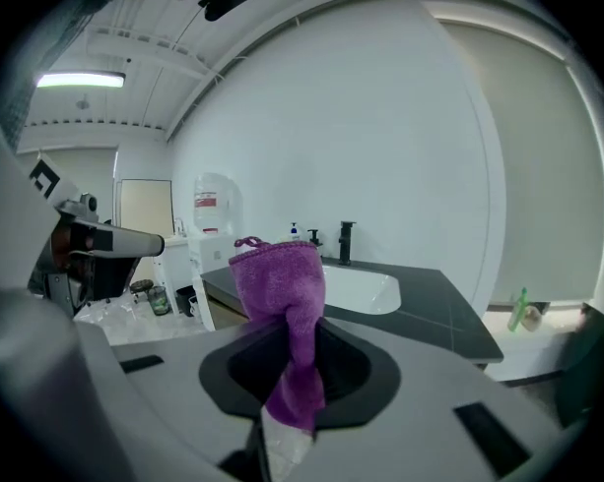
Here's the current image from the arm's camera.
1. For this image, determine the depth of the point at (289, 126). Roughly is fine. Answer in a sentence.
The estimated depth of the point at (289, 126) from the camera is 75 centimeters.
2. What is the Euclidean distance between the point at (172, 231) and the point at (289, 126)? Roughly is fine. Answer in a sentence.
Measured in 3D, the distance from the point at (172, 231) to the point at (289, 126) is 273 centimeters.
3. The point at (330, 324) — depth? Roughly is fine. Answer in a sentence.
The z-distance from the camera to the point at (330, 324) is 9 centimeters.
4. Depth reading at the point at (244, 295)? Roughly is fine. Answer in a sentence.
The depth of the point at (244, 295) is 10 centimeters.
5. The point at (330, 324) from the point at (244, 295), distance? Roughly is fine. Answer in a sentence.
The Euclidean distance from the point at (330, 324) to the point at (244, 295) measures 6 centimeters.
